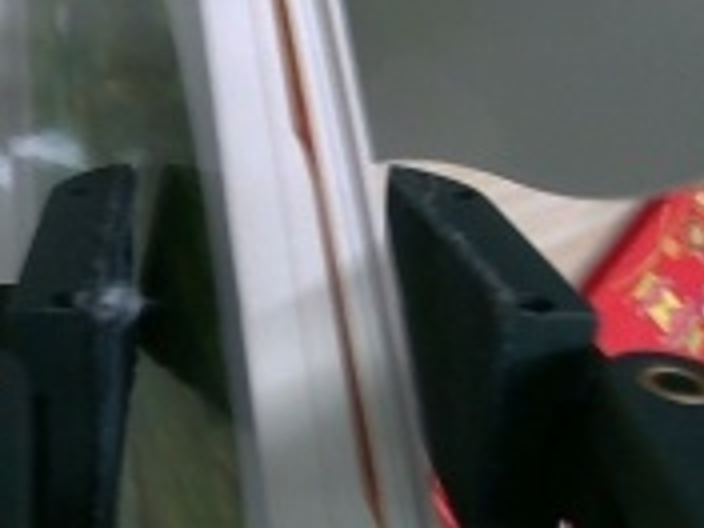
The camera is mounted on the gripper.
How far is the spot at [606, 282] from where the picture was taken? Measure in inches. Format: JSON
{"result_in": 10.4}

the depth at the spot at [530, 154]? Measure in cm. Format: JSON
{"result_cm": 12.4}

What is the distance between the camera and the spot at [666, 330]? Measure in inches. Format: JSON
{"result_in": 10.6}

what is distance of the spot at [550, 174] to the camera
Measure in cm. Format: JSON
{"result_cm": 12.6}

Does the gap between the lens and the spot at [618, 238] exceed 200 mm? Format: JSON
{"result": true}

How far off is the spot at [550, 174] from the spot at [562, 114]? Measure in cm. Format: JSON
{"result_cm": 0.8}

